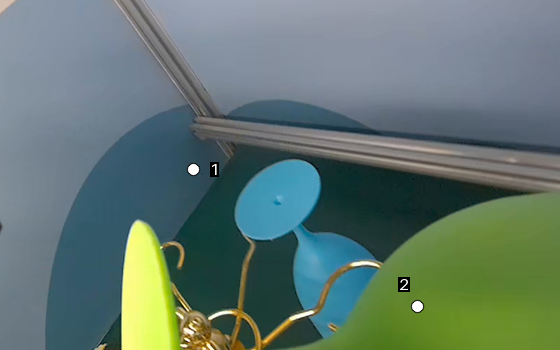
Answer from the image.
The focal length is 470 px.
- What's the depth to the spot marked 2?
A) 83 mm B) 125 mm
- B)
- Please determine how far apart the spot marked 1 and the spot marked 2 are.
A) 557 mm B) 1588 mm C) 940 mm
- C)
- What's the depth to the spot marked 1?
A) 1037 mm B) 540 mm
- A)
